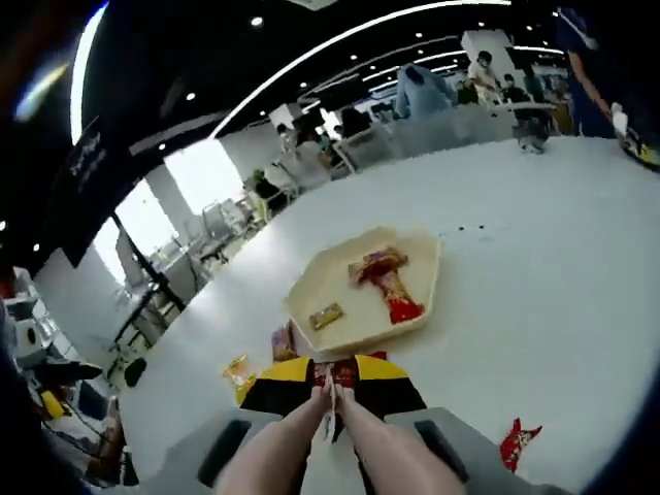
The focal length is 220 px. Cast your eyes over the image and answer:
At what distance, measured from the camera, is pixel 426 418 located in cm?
5.1

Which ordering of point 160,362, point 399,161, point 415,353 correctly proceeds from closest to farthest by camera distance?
point 415,353, point 160,362, point 399,161

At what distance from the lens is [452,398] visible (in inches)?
5.14

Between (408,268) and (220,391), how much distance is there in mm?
310

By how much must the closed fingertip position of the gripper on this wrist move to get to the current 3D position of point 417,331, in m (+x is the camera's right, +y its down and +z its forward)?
(0.074, 0.022, 0.075)

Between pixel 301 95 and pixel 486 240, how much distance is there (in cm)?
676.1

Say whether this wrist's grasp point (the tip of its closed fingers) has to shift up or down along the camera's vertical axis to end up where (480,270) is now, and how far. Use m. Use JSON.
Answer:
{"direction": "up", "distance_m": 0.037}

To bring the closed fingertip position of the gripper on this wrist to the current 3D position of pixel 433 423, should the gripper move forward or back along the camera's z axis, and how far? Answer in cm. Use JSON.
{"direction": "back", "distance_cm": 8.0}

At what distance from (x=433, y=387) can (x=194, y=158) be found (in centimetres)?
581.6

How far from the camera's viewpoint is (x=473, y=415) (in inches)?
4.28

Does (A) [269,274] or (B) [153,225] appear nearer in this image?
(A) [269,274]

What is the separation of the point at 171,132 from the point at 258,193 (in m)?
2.90

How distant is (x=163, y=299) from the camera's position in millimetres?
2859

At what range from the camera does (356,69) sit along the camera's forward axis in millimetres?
4367

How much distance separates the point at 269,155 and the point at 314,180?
467.0cm

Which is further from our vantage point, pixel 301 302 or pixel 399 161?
pixel 399 161

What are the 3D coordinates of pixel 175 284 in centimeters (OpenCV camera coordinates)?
(-150.6, 27.0, 166.7)

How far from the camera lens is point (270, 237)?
0.69 metres

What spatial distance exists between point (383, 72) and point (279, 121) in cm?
337.1

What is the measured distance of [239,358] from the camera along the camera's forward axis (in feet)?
0.82

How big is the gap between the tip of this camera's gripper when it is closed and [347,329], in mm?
119

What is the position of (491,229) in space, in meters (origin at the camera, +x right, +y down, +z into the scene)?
(0.235, -0.039, 0.264)

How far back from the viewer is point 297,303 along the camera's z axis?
0.30 meters

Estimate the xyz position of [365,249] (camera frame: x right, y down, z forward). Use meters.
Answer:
(0.050, -0.011, 0.343)

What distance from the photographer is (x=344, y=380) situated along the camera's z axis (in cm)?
18.1

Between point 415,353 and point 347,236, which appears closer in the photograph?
point 415,353

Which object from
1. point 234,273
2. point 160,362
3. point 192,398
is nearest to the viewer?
point 192,398
